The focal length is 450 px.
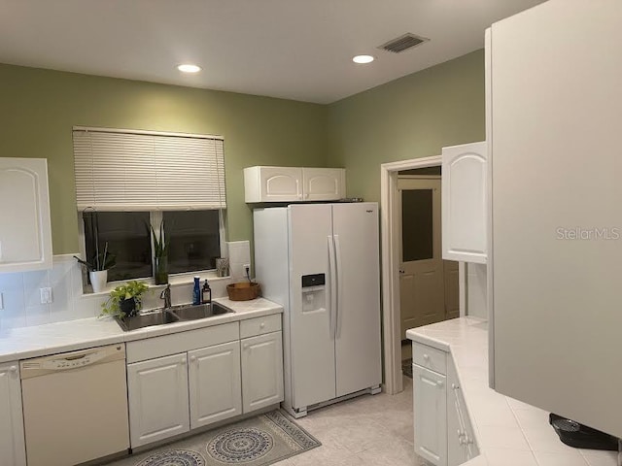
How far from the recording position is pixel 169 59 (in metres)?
3.08

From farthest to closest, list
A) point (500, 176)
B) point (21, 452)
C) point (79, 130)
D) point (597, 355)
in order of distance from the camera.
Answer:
point (79, 130), point (21, 452), point (500, 176), point (597, 355)

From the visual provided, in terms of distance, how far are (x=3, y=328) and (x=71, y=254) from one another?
66 centimetres

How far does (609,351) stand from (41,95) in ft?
12.0

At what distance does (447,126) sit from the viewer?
11.0 feet

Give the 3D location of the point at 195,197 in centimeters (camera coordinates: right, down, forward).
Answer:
(-101, -31, 391)

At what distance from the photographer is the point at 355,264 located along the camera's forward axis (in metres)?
3.88

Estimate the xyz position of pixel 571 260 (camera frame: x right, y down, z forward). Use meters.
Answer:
(0.47, 0.05, 0.80)

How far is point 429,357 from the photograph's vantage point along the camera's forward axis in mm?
2703

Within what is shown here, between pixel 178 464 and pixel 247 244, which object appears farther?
pixel 247 244

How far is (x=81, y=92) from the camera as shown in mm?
3355

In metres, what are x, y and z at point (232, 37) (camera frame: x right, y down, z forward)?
(-0.47, -1.18, 2.69)

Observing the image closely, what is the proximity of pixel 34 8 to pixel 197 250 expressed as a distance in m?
2.26

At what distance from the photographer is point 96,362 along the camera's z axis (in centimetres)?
291

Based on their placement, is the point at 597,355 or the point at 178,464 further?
the point at 178,464

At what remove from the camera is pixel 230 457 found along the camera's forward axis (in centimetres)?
309

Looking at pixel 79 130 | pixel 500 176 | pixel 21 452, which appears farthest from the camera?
pixel 79 130

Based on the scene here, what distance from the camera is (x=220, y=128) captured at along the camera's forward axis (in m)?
3.99

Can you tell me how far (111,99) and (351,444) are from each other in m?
3.16

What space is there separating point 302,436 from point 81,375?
161cm

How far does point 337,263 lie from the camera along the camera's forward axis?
375 centimetres

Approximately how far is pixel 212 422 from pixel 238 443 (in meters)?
0.27

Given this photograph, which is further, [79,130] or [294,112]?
[294,112]
